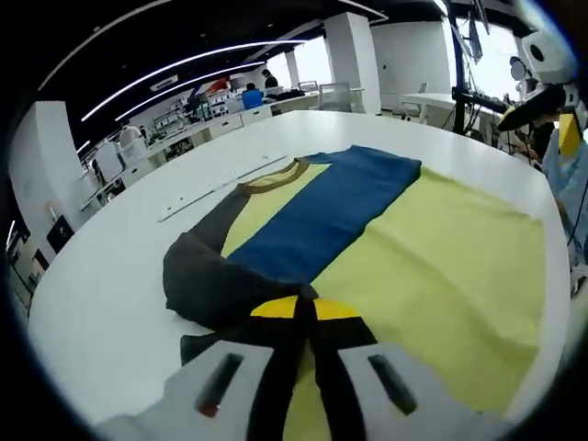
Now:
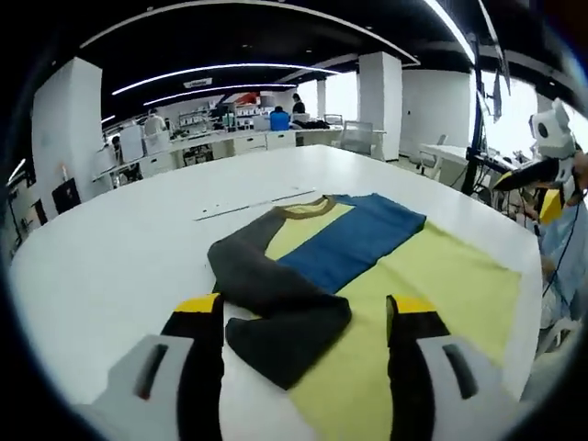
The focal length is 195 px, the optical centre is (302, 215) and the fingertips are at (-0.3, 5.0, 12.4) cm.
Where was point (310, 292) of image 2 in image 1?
[258, 290]
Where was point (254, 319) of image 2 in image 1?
[206, 334]
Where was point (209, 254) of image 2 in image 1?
[165, 259]
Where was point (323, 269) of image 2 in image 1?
[293, 252]
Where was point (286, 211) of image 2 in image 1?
[250, 187]
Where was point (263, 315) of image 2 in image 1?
[216, 329]
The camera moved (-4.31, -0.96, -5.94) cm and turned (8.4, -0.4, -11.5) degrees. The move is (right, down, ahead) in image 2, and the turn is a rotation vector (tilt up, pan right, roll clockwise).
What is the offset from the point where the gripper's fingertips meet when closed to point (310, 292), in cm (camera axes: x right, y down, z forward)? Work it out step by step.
In image 1: (258, 290)
Lens distortion: small
Without the rotation = (258, 290) rotated by (-8.4, 0.4, 11.5) degrees = (239, 313)
Disparity in x = 239 - 310 = -71 px
Pixels from centre = 239 - 302 = -63 px
Depth = (focal length * move right - pixels from centre * move ahead) / disparity = (195 * (-4.31) - (-63) * (-5.94)) / (-71) = (-840.45 - 374.22) / (-71) = -1214.67 / (-71) = 17.1 cm
Right of the camera ≈ 0.8 cm
Down from the camera ≈ 7.1 cm
Offset = (right, down, depth) - fingertips = (0.8, 7.1, 17.1) - (-0.3, 5.0, 12.4) = (1.1, 2.1, 4.7) cm
If I closed now, would that point be between the fingertips? no
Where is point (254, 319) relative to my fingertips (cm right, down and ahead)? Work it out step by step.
In image 1: (206, 334)
Lens distortion: too large to triangulate
Estimated depth ≈ 15.8 cm
Right of the camera ≈ -4.5 cm
Down from the camera ≈ 9.6 cm
Offset = (right, down, depth) - fingertips = (-4.5, 9.6, 15.8) - (-0.3, 5.0, 12.4) = (-4.2, 4.6, 3.4) cm
If I closed now, would that point be between the fingertips? no
